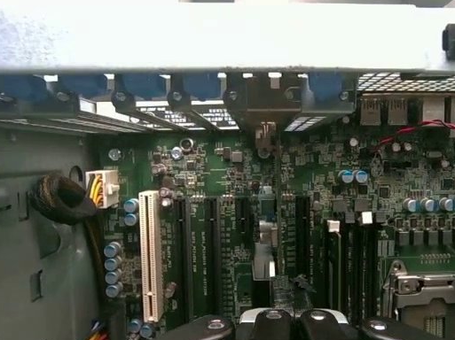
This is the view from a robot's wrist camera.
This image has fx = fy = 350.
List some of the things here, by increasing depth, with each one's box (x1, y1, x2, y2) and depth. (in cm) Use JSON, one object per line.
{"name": "black cable bundle", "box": [30, 173, 98, 225], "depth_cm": 17.4}
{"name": "multicolored wire bundle", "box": [87, 175, 103, 206], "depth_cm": 20.8}
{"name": "white power connector", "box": [85, 170, 120, 209], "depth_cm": 21.9}
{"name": "white PCI slot", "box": [138, 190, 164, 322], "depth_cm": 22.4}
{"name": "blue capacitor", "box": [123, 213, 138, 227], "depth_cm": 22.9}
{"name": "blue capacitor", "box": [123, 198, 139, 213], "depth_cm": 23.0}
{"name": "black PCI slot", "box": [204, 197, 223, 314], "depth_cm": 23.0}
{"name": "black PCI slot", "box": [174, 197, 193, 324], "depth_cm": 23.0}
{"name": "blue capacitor", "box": [104, 256, 122, 271], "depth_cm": 23.0}
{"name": "blue capacitor", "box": [104, 242, 122, 258], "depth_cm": 23.1}
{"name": "blue capacitor", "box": [105, 269, 122, 285], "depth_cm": 23.1}
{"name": "blue capacitor", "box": [106, 282, 123, 298], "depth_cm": 23.1}
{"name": "black PCI slot", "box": [235, 197, 254, 249], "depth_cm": 23.2}
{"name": "blue capacitor", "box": [338, 170, 355, 184], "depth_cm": 23.2}
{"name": "blue capacitor", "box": [354, 170, 368, 184], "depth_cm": 23.4}
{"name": "blue capacitor", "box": [128, 319, 143, 334], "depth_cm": 23.4}
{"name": "blue capacitor", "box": [139, 323, 153, 339], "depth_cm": 23.5}
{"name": "black RAM slot", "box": [294, 197, 310, 276], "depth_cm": 23.6}

